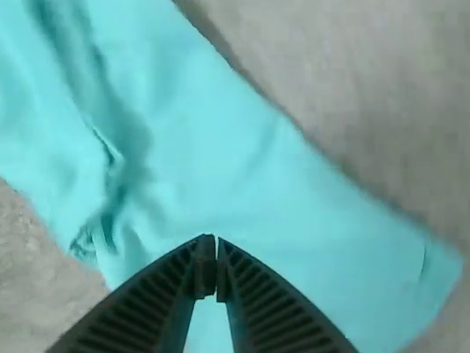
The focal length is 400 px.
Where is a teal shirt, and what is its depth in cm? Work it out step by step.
Position in the image: (216, 165)
Edges: (86, 262), (246, 83)
Apparent span = √((246 - 86)² + (262 - 83)²) = 240 px
Real span ≈ 13.6 cm
Distance from the camera = focal length · real span / apparent span = 400 · 13.6 / 240 = 22.7 cm
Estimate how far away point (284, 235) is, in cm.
23.2
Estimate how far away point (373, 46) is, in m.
0.22
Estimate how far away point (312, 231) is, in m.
0.23
